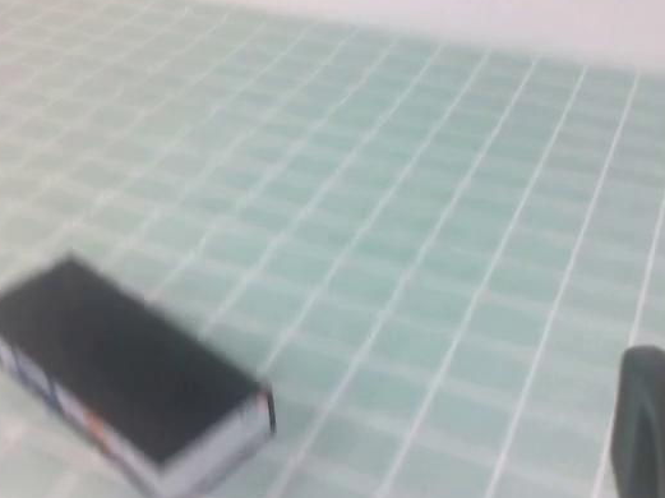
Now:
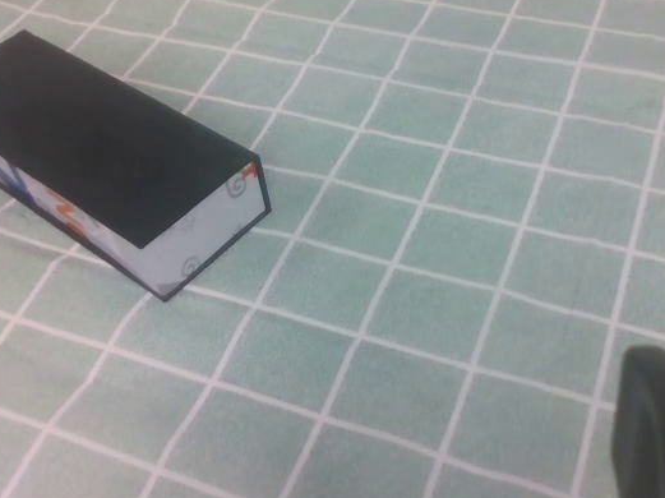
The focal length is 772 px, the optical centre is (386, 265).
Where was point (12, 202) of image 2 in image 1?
[42, 410]
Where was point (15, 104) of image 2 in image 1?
[60, 325]
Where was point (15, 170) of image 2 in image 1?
[53, 382]
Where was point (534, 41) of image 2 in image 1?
[510, 290]
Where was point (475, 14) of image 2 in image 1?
[460, 261]
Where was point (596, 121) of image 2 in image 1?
[563, 370]
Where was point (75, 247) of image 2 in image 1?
[96, 458]
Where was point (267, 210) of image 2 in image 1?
[272, 433]
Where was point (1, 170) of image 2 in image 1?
[37, 379]
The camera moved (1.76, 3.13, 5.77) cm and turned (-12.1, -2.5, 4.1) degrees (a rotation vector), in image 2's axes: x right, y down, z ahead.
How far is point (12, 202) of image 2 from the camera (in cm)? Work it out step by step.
Same point in image 1: (42, 410)
Lens distortion: small
Without the rotation = (42, 410) rotated by (12.1, 2.5, -4.1) degrees = (93, 266)
Parallax in x = 93 − 12 = 81 px
Pixels from centre = 93 − 386 = -293 px
Depth = (focal length × move right − pixels from centre × move ahead) ÷ parallax = (772 × 1.76 − (-293) × 5.77) ÷ 81 = (1358.72 − (-1690.61)) ÷ 81 = 3049.33 ÷ 81 = 37.6 cm
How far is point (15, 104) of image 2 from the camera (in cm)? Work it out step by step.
Same point in image 1: (60, 325)
Lens distortion: small
Without the rotation = (60, 325) rotated by (12.1, 2.5, -4.1) degrees = (97, 183)
Parallax in x = 97 − 15 = 82 px
Pixels from centre = 97 − 386 = -289 px
Depth = (focal length × move right − pixels from centre × move ahead) ÷ parallax = (772 × 1.76 − (-289) × 5.77) ÷ 82 = (1358.72 − (-1667.53)) ÷ 82 = 3026.25 ÷ 82 = 36.9 cm
